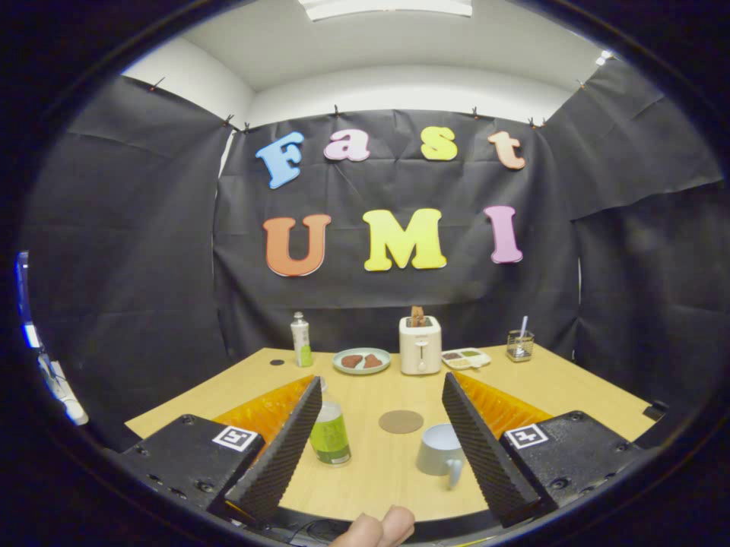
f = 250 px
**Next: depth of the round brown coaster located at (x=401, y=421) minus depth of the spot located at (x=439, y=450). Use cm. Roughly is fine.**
19

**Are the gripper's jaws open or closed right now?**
The gripper is open.

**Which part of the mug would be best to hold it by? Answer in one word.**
Handle

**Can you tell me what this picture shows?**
A gripper reaches over a wooden table holding bottles, a mug, a plate of food and a toaster, with colourful letters spelling "Fast UMI" on a black curtain behind.

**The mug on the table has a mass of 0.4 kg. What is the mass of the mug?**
The mug has a mass of 0.4 kg.

